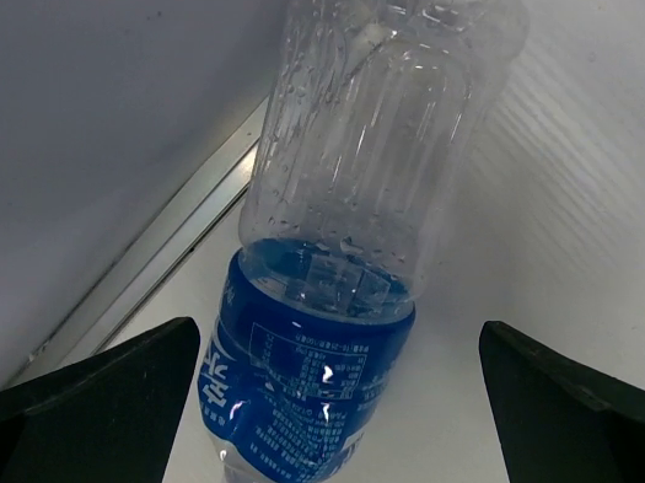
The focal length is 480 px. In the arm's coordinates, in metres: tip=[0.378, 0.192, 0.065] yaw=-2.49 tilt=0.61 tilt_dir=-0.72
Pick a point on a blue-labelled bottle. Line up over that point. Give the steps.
Blue-labelled bottle: pixel (306, 390)
Going straight down, the gripper lands at: (338, 328)
Offset right in the picture ≈ -0.008 m
Offset up in the picture ≈ -0.015 m
Picture right, in the arm's axes = (cos(yaw), sin(yaw)) = (cos(-2.49), sin(-2.49)) = (-0.795, -0.606)
Picture up, in the arm's axes = (-sin(yaw), cos(yaw)) = (0.606, -0.795)
Move = offset right · picture right + offset up · picture up = -0.008 · (-0.795, -0.606) + (-0.015) · (0.606, -0.795) = (-0.003, 0.017) m
Goal = tip + move = (0.378, 0.192) + (-0.003, 0.017) = (0.375, 0.209) m
Distance to move = √((-0.003)² + 0.017²) = 0.017 m
Lined up before the move (within 0.02 m)? 0.017 < 0.02, so yes
